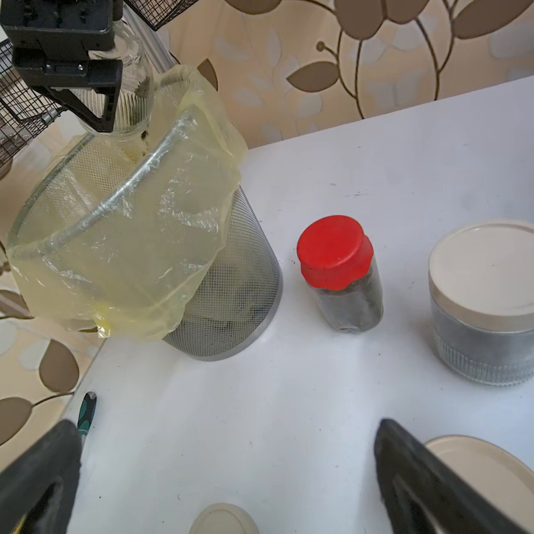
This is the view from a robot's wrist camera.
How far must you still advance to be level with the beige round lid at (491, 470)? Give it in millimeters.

68

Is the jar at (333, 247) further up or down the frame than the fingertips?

up

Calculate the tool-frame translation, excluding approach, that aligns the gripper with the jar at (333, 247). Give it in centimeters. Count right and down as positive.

10.0, 2.4

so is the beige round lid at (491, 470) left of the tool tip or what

no

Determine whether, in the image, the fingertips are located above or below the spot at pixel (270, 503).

above

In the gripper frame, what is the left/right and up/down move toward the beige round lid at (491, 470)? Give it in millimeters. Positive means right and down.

191, 133

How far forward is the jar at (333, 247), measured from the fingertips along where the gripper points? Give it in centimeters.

19.7

